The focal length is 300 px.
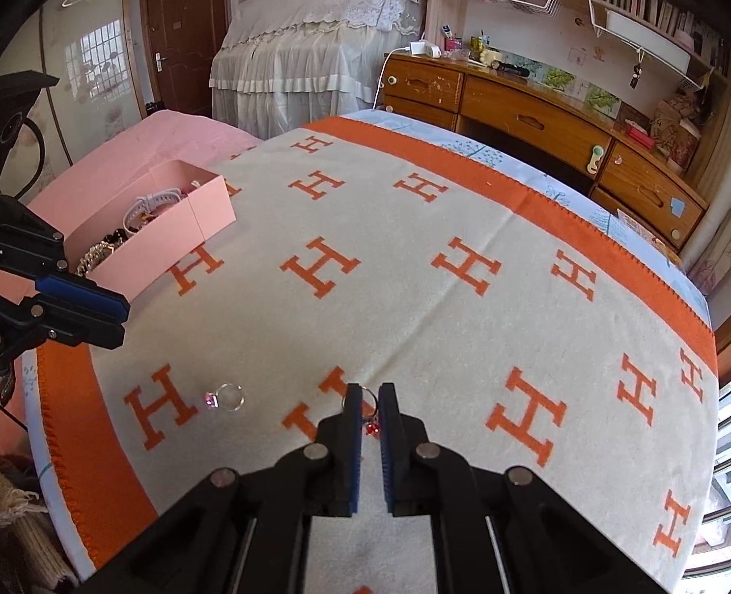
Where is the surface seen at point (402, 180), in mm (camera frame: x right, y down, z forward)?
(39, -123, 299)

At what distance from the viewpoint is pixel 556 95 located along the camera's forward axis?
0.69 meters

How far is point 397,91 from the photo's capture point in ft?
3.04

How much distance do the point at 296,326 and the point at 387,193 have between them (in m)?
0.17

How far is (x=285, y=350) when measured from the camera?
0.565 ft

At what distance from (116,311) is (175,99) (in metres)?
3.27

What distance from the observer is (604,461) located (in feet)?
0.40

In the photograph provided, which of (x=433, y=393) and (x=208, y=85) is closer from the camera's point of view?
(x=433, y=393)

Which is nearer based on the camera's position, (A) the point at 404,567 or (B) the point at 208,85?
(A) the point at 404,567

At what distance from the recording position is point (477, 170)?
0.32 m

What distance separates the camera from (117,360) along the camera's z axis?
6.33 inches

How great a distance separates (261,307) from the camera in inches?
7.57

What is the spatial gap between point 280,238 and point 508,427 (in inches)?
8.40

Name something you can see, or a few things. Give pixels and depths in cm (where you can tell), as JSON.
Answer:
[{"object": "pink cloth", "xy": [137, 142], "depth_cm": 89.4}, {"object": "red stone", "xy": [371, 426]}]

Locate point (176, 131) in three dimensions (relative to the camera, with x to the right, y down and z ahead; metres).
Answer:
(-0.723, -0.645, 0.858)

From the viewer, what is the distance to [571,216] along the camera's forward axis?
0.28 meters

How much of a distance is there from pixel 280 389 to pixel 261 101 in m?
1.68

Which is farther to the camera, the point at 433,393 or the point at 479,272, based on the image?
the point at 479,272
